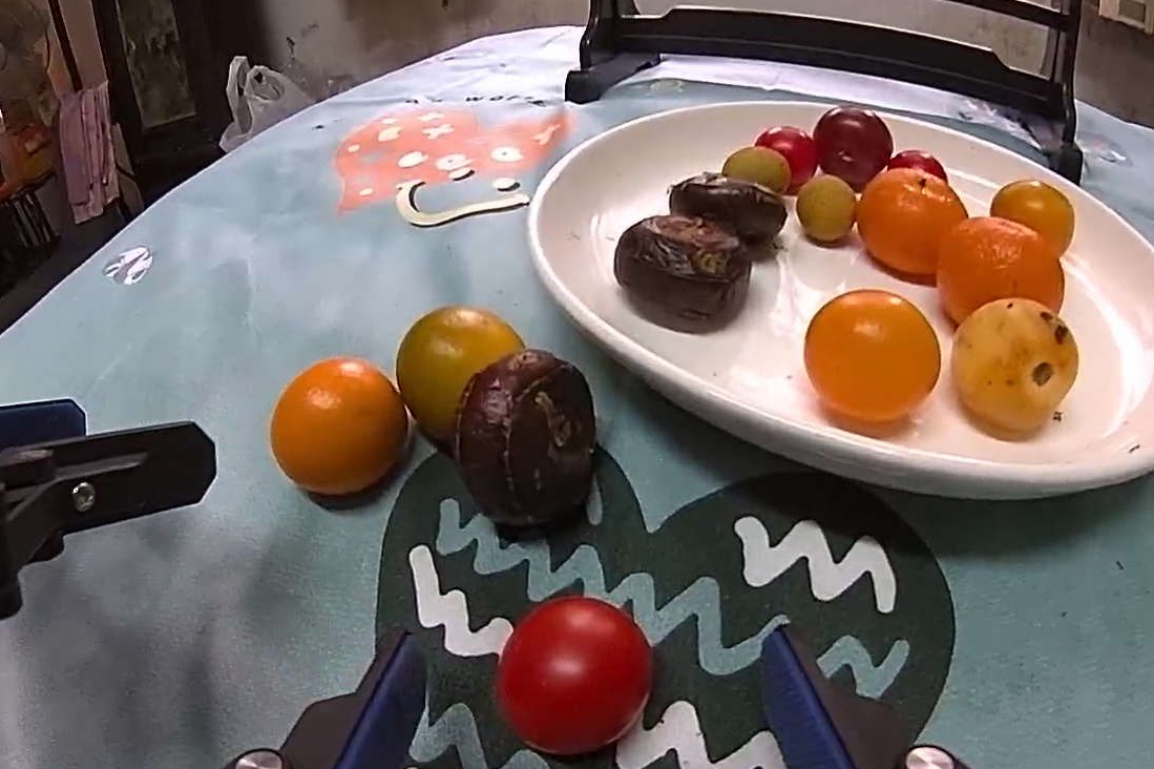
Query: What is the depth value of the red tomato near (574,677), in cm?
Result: Approximately 11.1 cm.
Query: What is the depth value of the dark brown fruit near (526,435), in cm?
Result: Approximately 14.4 cm.
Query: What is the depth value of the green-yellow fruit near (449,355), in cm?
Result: Approximately 16.7 cm.
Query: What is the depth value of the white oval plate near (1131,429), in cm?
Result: Approximately 14.4 cm.
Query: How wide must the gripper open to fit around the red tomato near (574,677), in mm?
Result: It's about 28 mm across.
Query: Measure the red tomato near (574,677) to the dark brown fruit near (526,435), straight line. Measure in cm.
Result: Around 5.7 cm.
